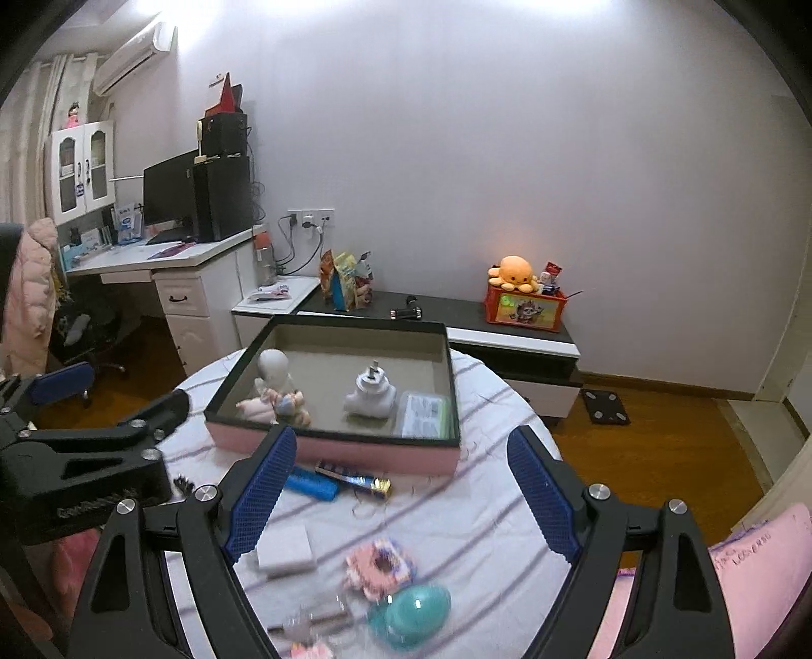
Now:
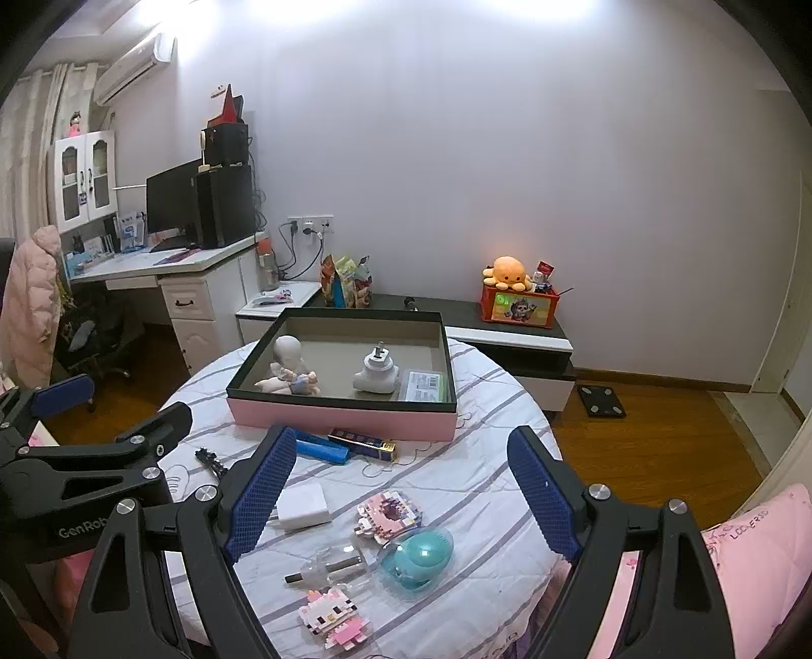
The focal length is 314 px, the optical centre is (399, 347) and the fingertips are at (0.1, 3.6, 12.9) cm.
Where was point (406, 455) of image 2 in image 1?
[402, 493]
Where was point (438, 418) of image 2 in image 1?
[439, 455]
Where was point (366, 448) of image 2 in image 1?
[357, 486]
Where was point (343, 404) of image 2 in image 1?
[332, 436]
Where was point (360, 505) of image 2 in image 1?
[348, 552]
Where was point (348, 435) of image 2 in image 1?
[338, 468]
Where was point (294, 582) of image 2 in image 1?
[277, 632]
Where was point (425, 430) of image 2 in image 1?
[424, 464]
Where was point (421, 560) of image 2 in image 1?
[413, 620]
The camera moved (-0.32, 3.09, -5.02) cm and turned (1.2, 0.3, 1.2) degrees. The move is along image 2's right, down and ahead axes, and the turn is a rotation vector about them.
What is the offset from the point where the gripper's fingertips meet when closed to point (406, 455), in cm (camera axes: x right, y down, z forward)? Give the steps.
In image 1: (402, 493)
Lens distortion: too large to triangulate
Depth ≈ 33.7 cm
Right of the camera ≈ 0.8 cm
Down from the camera ≈ 12.2 cm
From the fingertips = (right, down, depth) − fingertips = (0.8, 12.2, 33.7) − (0.1, 3.6, 12.9) = (0.7, 8.6, 20.8) cm
Between the fingers? no
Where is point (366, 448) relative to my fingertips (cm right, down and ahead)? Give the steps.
In image 1: (357, 486)
Lens distortion: too large to triangulate
Depth ≈ 33.2 cm
Right of the camera ≈ -3.6 cm
Down from the camera ≈ 11.2 cm
From the fingertips = (right, down, depth) − fingertips = (-3.6, 11.2, 33.2) − (0.1, 3.6, 12.9) = (-3.7, 7.6, 20.3) cm
Between the fingers? no
